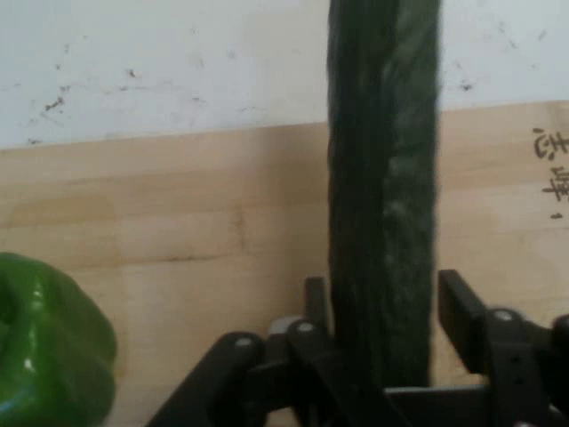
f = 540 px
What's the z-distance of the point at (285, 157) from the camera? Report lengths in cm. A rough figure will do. approximately 26 cm
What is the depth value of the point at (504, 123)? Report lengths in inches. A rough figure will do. approximately 10 in
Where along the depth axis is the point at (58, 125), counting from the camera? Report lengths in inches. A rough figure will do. approximately 12 in
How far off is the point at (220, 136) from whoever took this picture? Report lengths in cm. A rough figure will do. approximately 27 cm
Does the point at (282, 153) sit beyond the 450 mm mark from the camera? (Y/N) N
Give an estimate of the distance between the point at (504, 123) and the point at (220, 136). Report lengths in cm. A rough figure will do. approximately 14 cm
